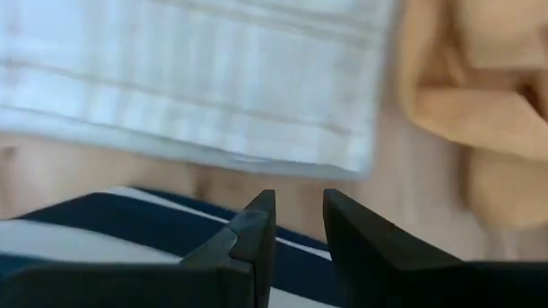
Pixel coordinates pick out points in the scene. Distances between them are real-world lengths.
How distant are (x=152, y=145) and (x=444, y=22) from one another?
9.54 inches

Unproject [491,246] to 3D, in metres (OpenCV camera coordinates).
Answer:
(0.202, 0.086, 0.266)

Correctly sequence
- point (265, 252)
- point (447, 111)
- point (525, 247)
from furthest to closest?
point (525, 247), point (447, 111), point (265, 252)

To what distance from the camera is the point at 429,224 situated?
0.257m

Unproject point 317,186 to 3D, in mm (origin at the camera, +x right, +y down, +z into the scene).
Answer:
(37, 27, 245)

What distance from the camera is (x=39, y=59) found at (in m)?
0.216

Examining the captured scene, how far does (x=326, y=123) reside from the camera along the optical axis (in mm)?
223

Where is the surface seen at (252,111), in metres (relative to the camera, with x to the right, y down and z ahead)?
(-0.017, -0.033, 0.224)

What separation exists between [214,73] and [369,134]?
0.128m

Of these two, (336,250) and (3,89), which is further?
(3,89)

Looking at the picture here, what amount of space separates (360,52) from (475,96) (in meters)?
0.083

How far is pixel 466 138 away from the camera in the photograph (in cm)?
18.1

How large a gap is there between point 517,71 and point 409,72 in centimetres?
8.6

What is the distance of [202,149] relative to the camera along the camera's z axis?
0.234 metres

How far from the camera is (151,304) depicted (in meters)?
0.033

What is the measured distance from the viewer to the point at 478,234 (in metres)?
0.261

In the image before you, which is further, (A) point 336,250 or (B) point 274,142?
(B) point 274,142

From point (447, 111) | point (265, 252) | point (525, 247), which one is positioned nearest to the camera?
point (265, 252)

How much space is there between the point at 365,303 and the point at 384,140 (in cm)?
18.5

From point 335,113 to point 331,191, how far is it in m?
0.132

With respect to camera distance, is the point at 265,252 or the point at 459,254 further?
the point at 459,254

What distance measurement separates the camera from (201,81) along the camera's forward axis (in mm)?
219

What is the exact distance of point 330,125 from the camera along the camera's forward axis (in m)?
0.223
